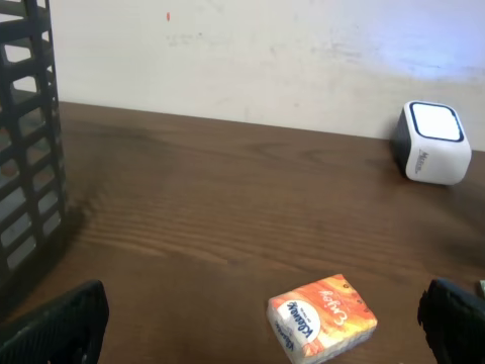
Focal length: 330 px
### What is the depth gap between the gripper fingertips and the orange box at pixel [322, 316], along the approach direction only? Roughly is fine. Don't use digits.
One hundred three millimetres.

### Up or down, in the image from the gripper's camera, to point the fingers at the orange box?
Down.

### Should the hand be moved left or right to match up with the orange box?
Right.

